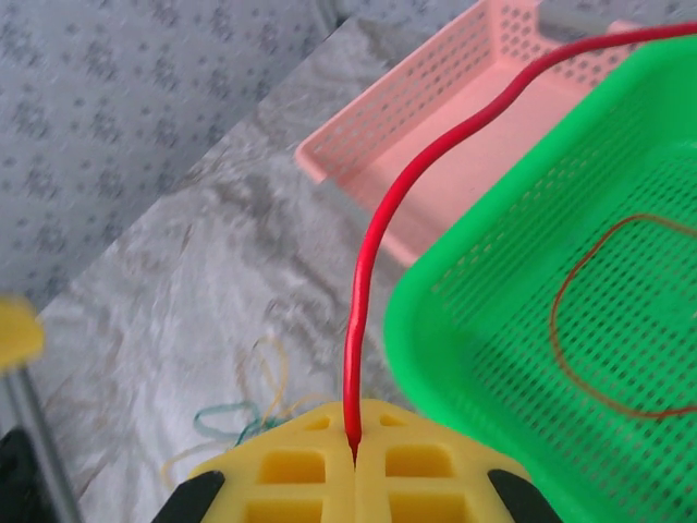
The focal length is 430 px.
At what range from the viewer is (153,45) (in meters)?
0.59

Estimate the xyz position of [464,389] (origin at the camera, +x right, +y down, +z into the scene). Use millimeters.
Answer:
(91, 101, 337)

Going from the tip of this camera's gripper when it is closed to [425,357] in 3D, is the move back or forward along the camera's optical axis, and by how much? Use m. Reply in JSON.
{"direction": "forward", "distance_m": 0.205}

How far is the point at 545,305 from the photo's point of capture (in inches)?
13.90

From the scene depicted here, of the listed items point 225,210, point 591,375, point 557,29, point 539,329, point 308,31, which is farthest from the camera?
point 308,31

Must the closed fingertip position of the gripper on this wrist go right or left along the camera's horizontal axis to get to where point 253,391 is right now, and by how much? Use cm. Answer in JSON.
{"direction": "left", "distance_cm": 9.6}

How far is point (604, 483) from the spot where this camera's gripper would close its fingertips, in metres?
0.28

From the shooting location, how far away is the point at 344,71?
2.073 ft

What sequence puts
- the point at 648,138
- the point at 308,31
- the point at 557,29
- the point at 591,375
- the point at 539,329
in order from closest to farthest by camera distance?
the point at 591,375, the point at 539,329, the point at 648,138, the point at 557,29, the point at 308,31

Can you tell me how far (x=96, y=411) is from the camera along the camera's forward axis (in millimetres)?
471

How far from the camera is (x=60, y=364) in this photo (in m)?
0.53

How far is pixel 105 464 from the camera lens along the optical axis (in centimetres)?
43.2

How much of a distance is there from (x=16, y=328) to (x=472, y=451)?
21.7 centimetres

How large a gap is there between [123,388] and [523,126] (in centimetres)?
52.7

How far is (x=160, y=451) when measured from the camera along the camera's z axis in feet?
1.37

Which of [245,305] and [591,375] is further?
[245,305]

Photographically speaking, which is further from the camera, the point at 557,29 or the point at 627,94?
the point at 557,29

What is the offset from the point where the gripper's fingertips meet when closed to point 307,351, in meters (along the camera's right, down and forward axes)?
(-0.042, 0.052, 0.323)

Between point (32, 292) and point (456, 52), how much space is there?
68.8cm

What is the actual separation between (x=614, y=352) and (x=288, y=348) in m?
0.28

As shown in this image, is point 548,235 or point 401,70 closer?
point 548,235

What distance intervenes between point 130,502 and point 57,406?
0.570 feet

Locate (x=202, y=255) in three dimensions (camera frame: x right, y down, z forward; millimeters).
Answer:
(-187, -8, 538)

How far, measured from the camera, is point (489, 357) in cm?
34.8

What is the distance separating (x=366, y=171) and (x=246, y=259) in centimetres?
17.7

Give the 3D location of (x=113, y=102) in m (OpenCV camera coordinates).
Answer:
(-0.332, -0.224, 0.593)

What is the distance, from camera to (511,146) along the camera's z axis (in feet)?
1.48
